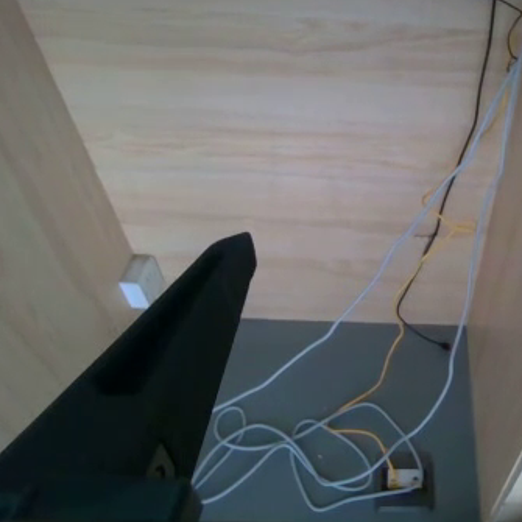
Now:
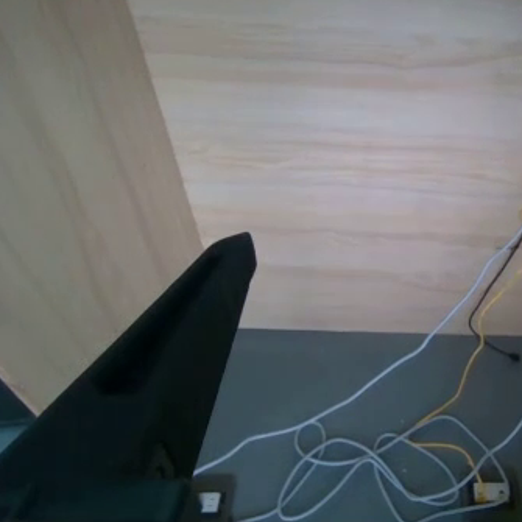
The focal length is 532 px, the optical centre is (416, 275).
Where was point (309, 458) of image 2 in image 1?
[225, 443]
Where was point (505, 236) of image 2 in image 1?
[421, 223]
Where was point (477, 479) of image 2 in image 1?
[388, 464]
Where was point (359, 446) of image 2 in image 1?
[277, 432]
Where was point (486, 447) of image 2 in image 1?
[404, 434]
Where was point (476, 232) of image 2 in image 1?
[391, 220]
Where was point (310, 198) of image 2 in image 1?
[222, 184]
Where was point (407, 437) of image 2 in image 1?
[326, 423]
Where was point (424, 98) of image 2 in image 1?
[319, 84]
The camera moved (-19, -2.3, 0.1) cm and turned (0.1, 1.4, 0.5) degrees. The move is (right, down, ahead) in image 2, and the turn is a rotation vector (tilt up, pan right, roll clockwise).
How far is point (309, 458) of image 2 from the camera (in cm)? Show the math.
Match in image 1: (225, 443)
Lens distortion: small
Without the rotation = (225, 443) rotated by (-0.1, -1.4, -0.5) degrees = (212, 447)
Shift in x = 212 − 309 = -97 px
Pixels from centre = 212 − 416 = -204 px
Depth = (focal length × move right − pixels from centre × move ahead) ÷ shift = (532 × (-19) − (-204) × 0.1) ÷ (-97) = (-10108 − (-20.4)) ÷ (-97) = -10087.6 ÷ (-97) = 104.0 cm
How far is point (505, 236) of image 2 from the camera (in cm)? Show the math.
Match in image 1: (421, 223)
Lens distortion: small
Without the rotation = (421, 223) rotated by (-0.1, -1.4, -0.5) degrees = (408, 224)
Shift in x = 408 − 505 = -97 px
Pixels from centre = 408 − 416 = -8 px
Depth = (focal length × move right − pixels from centre × move ahead) ÷ shift = (532 × (-19) − (-8) × 0.1) ÷ (-97) = (-10108 − (-0.8)) ÷ (-97) = -10107.2 ÷ (-97) = 104.2 cm
